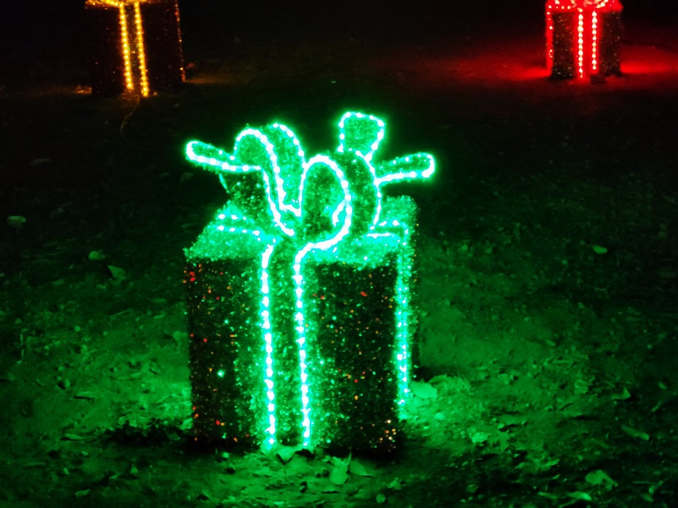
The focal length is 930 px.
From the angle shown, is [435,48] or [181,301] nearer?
[181,301]

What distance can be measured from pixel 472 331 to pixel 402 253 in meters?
1.27

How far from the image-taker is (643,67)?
35.7 feet

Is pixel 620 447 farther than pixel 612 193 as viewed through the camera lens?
No

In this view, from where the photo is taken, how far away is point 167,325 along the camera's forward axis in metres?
5.07

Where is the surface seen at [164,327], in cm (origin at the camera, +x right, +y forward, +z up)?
(-95, 505, -40)

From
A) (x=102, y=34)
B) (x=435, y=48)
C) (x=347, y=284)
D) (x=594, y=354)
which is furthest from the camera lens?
(x=435, y=48)

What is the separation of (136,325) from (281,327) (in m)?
1.75

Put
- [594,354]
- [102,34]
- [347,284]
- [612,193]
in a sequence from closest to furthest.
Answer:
[347,284] → [594,354] → [612,193] → [102,34]

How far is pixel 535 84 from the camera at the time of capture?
10281mm

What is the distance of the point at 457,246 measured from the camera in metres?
6.11

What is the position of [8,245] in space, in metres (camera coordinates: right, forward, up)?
(-2.24, 6.28, 0.06)

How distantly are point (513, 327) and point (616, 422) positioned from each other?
1063 mm

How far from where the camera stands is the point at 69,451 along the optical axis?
3.85 meters

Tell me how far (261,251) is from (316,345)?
0.42 meters

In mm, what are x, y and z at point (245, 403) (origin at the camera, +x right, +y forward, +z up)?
(-369, 3682, -592)

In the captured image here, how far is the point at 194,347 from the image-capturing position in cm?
362

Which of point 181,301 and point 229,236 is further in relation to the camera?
point 181,301

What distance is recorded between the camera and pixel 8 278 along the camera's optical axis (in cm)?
574

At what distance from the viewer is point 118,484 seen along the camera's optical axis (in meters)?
3.61

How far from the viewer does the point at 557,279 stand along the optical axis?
18.3 feet

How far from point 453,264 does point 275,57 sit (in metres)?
7.01

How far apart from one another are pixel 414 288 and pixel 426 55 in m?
8.44
